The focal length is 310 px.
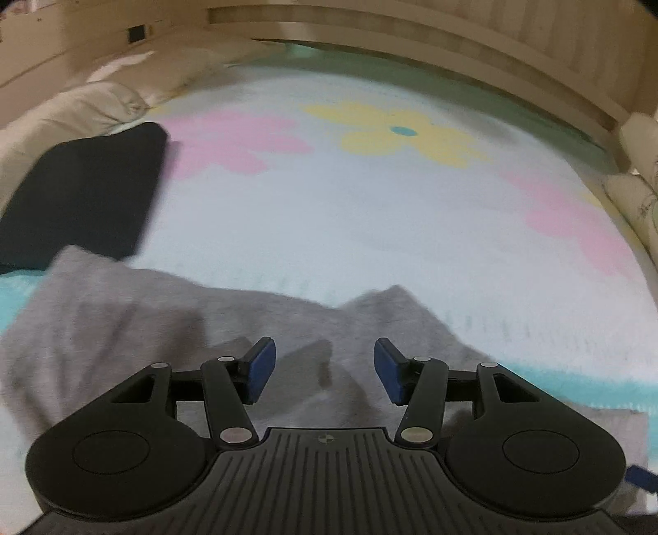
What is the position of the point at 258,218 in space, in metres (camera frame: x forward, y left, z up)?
(0.288, 0.070, 0.062)

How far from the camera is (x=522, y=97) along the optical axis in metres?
0.819

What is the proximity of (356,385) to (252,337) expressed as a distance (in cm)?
7.5

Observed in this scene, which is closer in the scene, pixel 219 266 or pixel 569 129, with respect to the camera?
pixel 219 266

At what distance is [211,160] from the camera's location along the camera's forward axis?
0.349 metres

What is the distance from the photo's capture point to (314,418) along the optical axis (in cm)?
17.2

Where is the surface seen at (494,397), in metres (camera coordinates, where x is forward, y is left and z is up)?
(0.074, -0.045, -0.032)

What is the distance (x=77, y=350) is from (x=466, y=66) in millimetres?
1218

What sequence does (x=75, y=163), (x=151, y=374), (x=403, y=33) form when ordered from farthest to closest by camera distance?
(x=403, y=33), (x=75, y=163), (x=151, y=374)

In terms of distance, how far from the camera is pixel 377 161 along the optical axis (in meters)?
0.392

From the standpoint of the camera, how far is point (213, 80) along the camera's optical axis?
58.6cm

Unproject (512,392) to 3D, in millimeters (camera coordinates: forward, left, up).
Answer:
(81, -56, -34)

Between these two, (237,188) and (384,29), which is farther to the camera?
(384,29)

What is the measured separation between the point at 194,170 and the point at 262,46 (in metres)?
0.794

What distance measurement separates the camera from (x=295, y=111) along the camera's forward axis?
479 mm

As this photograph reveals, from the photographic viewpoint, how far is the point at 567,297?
0.915 ft

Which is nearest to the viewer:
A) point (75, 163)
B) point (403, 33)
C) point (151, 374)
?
point (151, 374)

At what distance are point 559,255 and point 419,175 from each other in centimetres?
21.7

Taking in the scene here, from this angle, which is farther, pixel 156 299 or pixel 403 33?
pixel 403 33

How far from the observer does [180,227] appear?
268 mm

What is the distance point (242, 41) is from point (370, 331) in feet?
3.331

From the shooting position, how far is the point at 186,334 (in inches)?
7.71

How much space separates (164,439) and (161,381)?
3.0 cm
